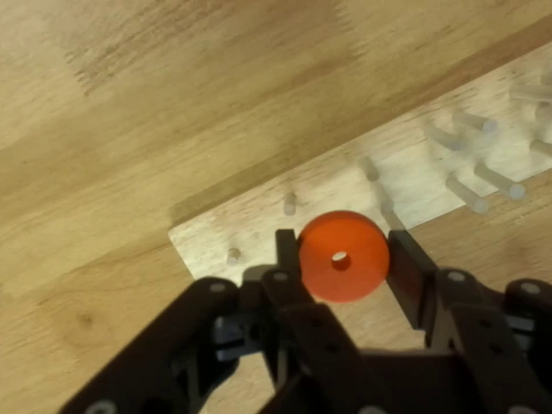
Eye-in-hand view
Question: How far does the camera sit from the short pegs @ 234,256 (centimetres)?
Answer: Roughly 23.1 centimetres.

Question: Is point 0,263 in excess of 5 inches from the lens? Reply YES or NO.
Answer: YES

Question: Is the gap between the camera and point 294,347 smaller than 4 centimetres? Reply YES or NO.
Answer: NO

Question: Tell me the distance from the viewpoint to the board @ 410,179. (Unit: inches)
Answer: 8.5 inches or so.

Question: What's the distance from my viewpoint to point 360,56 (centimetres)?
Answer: I'd estimate 20.3 centimetres.

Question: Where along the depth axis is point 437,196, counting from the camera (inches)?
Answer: About 8.6 inches from the camera.

